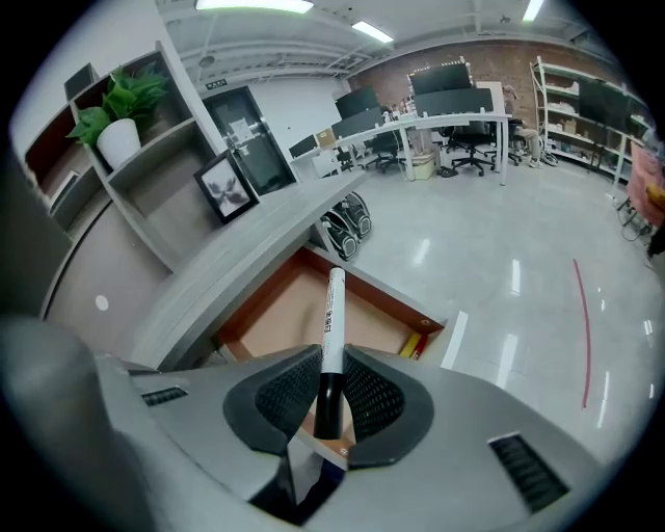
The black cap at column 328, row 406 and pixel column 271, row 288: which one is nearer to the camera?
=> the black cap at column 328, row 406
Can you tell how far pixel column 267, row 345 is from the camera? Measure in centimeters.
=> 20.8 centimeters
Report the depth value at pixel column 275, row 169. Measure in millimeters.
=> 2820 millimeters
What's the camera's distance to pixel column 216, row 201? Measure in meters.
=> 0.320 meters
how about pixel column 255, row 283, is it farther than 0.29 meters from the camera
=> no
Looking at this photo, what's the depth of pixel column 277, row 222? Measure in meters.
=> 0.164 meters
